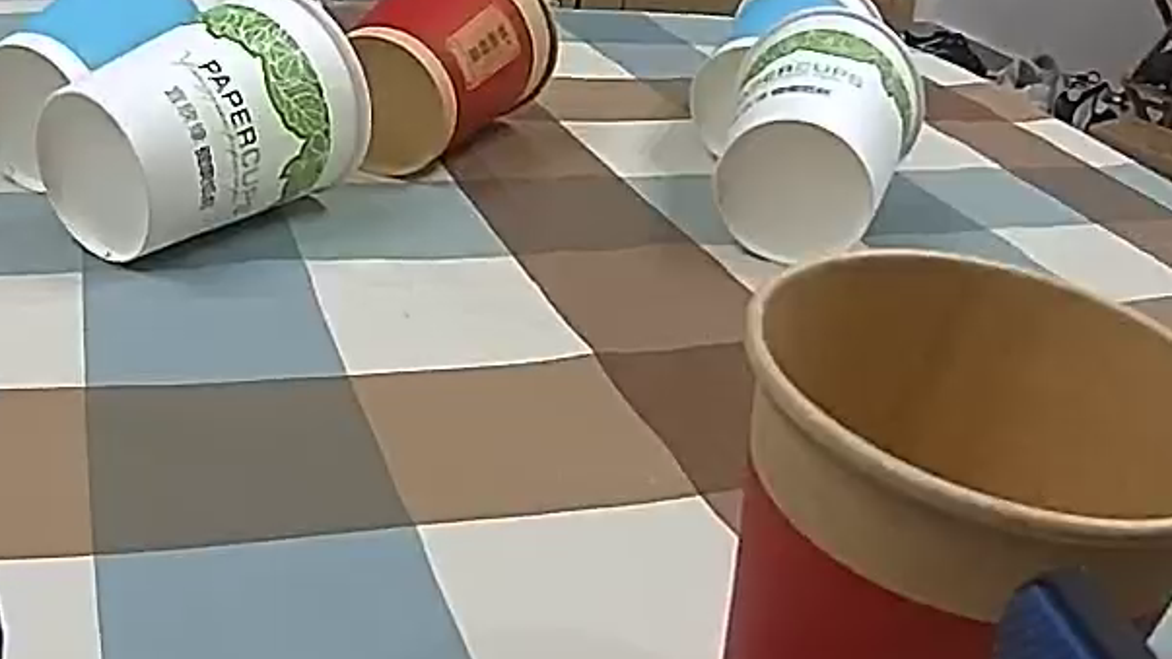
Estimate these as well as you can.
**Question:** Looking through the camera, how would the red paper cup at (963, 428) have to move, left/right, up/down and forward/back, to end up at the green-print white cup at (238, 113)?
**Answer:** left 15.2 centimetres, up 6.7 centimetres, forward 15.9 centimetres

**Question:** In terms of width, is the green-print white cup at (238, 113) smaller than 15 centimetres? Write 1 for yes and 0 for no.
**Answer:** 1

